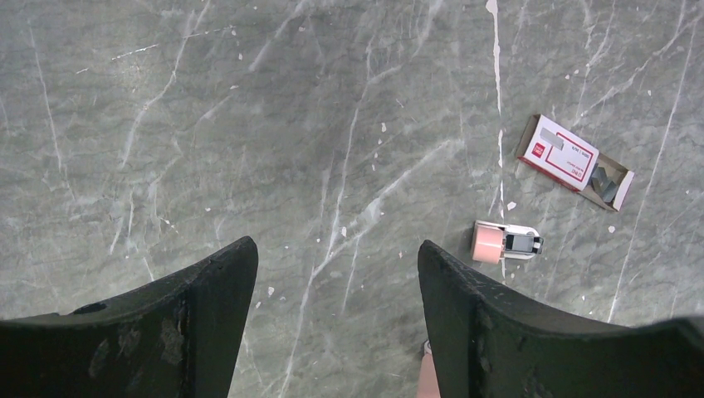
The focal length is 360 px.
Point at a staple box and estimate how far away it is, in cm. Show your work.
Pixel: (555, 152)
Edges: (562, 184), (587, 143)
Span in pixels = sqrt((587 - 562)^2 + (184 - 143)^2) = 48 px
Actual span ≈ 4.1 cm
Depth = focal length * actual span / span in pixels = 360 * 4.1 / 48 = 30.7 cm
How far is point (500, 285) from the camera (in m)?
0.094
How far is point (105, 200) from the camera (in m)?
0.226
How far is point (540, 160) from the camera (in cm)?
28.9
